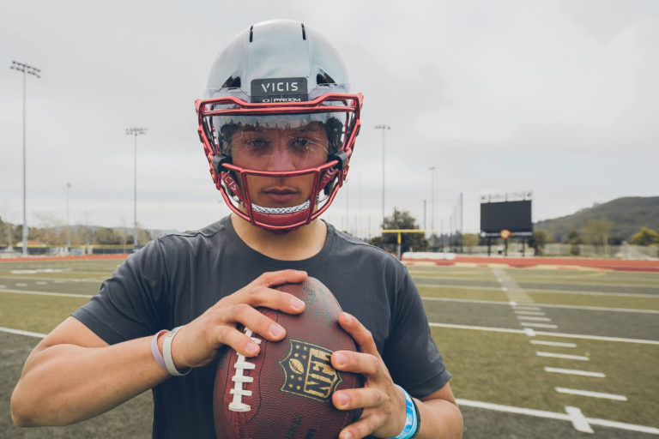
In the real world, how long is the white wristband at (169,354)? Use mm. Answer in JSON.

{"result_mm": 57}

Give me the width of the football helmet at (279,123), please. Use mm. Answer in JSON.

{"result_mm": 257}

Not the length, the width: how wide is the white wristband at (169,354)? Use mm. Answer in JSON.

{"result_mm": 11}

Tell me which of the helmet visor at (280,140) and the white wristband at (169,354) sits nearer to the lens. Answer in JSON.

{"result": "white wristband"}

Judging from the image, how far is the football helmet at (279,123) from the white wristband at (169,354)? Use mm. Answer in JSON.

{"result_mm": 364}

